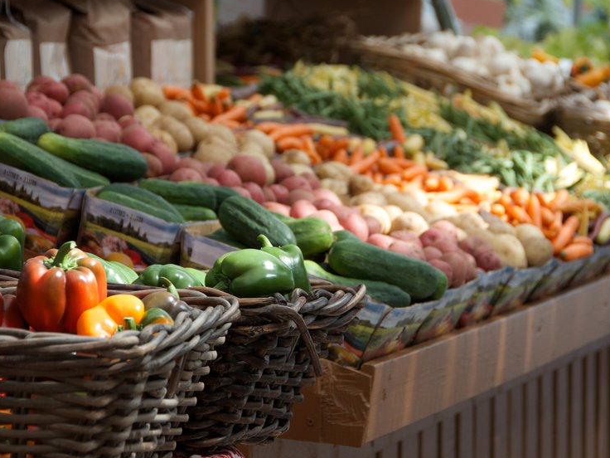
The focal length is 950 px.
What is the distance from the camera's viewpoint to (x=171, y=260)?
2.47m

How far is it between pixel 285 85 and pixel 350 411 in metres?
2.67

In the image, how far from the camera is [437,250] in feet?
9.69

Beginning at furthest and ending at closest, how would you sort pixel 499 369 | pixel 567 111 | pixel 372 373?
1. pixel 567 111
2. pixel 499 369
3. pixel 372 373

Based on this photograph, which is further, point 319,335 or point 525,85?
point 525,85

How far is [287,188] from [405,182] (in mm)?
819

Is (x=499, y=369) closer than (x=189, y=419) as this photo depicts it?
No

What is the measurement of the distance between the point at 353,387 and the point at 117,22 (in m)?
2.04

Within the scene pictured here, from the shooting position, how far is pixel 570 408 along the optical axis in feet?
12.8

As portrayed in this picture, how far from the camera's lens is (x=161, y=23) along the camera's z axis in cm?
399

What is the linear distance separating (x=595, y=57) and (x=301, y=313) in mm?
5571

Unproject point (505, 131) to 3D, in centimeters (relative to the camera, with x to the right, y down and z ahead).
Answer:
(103, -50, 487)

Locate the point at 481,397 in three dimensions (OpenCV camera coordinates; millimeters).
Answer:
(608, 582, 3292)

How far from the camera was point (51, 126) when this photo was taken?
3029 millimetres

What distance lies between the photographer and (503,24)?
10706 mm

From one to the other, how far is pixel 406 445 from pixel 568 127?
2835mm

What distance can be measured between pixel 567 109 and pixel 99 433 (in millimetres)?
4308

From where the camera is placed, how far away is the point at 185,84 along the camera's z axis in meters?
4.24

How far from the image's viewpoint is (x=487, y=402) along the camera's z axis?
334 cm

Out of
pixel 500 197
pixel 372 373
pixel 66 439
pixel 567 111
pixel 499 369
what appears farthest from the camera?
pixel 567 111

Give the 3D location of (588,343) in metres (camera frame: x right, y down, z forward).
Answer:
(1.15, 0.47, 3.88)

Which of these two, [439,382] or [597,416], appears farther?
[597,416]

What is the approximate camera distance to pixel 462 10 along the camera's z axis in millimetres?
10151
